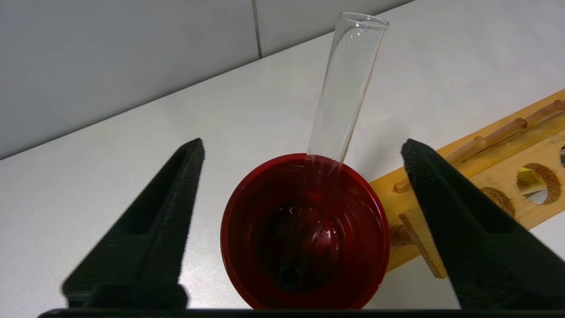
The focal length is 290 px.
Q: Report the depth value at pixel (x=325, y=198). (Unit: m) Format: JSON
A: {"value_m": 0.189}
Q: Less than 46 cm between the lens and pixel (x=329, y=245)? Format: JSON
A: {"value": true}
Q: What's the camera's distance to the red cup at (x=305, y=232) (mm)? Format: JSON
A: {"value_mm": 213}
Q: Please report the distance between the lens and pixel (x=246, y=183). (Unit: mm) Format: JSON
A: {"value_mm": 148}
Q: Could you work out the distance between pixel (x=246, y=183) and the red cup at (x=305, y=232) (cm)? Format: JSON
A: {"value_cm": 8.5}
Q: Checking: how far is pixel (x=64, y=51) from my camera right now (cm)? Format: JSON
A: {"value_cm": 19.6}
